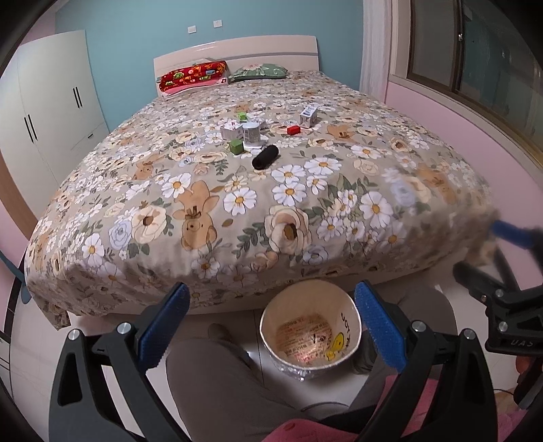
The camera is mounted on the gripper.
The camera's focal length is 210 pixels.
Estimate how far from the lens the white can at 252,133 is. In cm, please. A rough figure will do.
53

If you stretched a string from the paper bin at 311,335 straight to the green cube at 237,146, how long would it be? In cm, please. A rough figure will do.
67

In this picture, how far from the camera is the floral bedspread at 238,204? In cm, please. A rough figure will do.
38

